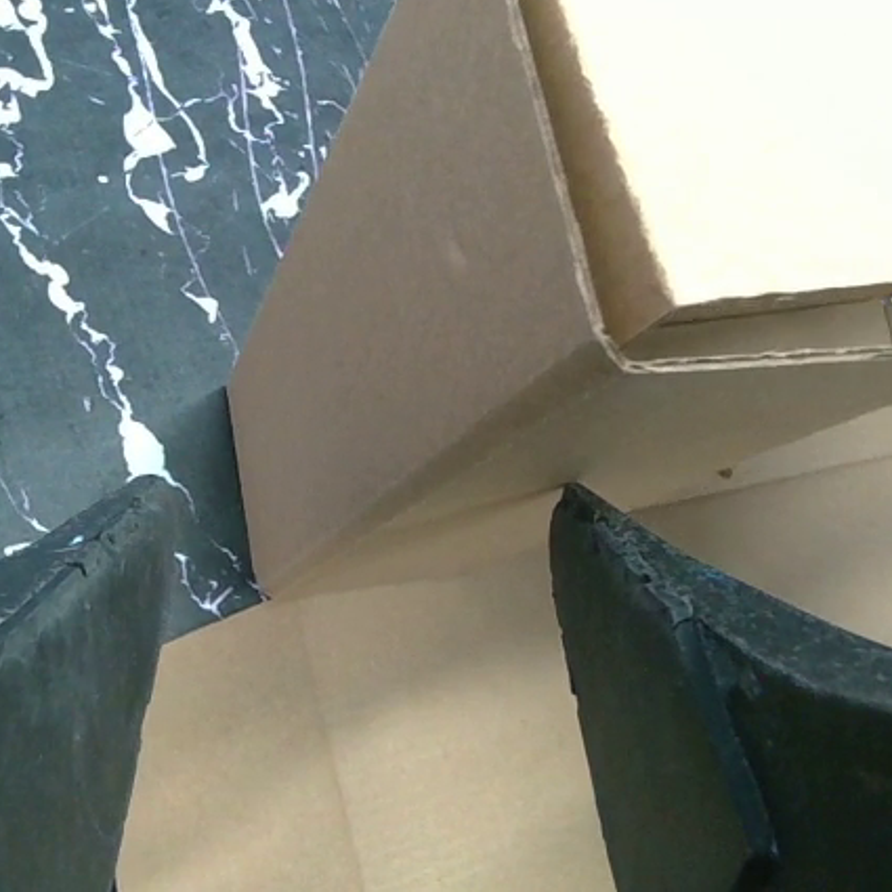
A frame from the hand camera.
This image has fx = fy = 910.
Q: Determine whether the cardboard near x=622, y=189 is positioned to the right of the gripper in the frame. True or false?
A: true
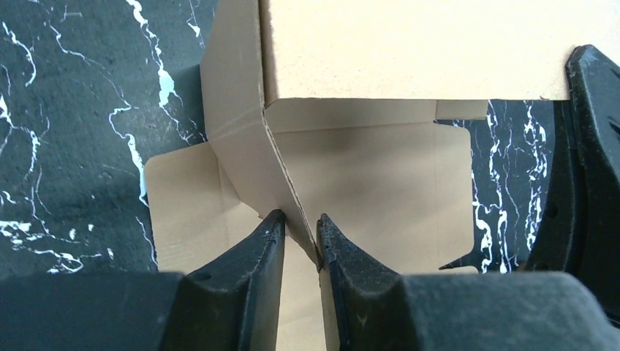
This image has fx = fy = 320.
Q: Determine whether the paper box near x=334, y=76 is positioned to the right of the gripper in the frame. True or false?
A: true
